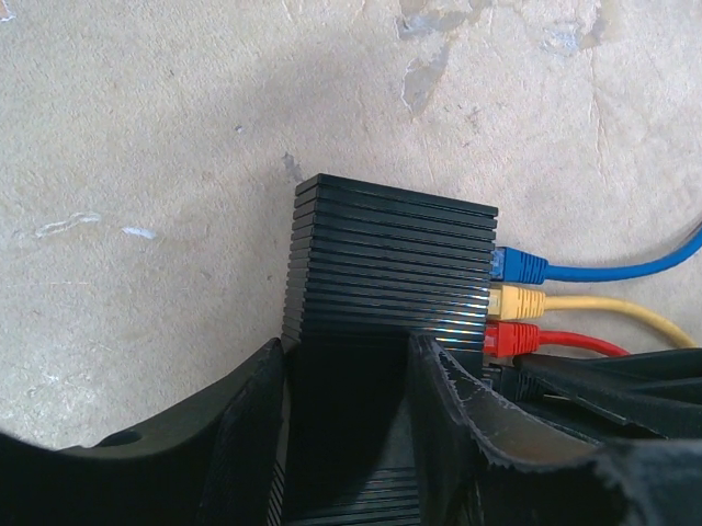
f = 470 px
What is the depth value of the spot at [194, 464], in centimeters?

6.5 centimeters.

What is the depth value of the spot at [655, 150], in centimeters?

22.6 centimeters.

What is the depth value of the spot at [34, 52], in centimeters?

14.2 centimeters.

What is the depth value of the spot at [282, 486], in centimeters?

13.6 centimeters.

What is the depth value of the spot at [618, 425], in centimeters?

14.9 centimeters.

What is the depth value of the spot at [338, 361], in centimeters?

14.0 centimeters.

